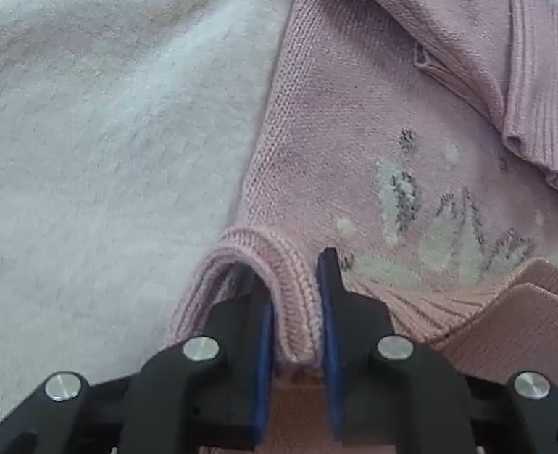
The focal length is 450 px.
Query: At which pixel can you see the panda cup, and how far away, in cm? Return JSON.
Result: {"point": null, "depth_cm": null}
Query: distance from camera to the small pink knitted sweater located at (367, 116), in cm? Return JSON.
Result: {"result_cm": 18.5}
